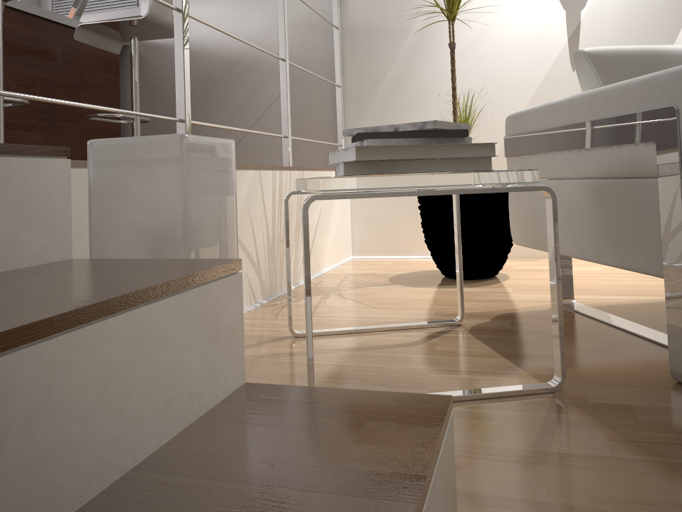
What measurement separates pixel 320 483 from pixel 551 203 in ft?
2.50

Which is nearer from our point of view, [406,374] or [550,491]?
[550,491]

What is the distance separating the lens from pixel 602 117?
4.26 ft

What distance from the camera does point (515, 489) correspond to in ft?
2.72

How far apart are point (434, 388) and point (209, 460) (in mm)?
688

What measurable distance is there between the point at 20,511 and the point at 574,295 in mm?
1832

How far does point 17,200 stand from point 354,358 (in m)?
0.84

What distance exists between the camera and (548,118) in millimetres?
1530

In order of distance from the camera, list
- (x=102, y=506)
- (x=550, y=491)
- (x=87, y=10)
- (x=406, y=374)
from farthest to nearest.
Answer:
(x=87, y=10) → (x=406, y=374) → (x=550, y=491) → (x=102, y=506)

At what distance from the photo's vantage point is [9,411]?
433 millimetres

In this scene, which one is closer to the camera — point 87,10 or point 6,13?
point 6,13

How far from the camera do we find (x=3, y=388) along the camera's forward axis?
427 millimetres

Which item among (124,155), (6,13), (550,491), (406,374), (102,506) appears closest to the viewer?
(102,506)

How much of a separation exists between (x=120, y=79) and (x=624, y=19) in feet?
8.66

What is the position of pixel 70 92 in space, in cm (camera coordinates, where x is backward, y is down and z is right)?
(-294, -80, -133)

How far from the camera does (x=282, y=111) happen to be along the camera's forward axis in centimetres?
231

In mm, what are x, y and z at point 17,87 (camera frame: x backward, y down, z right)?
(-2628, -736, -1427)

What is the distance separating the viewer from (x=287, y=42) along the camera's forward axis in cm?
229

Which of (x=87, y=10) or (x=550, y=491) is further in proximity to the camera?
(x=87, y=10)

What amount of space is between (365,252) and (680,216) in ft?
6.79

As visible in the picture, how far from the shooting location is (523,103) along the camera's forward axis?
2801 millimetres

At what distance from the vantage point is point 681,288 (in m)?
1.12

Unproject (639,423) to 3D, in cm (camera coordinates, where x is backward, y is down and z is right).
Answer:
(-101, 25, 46)
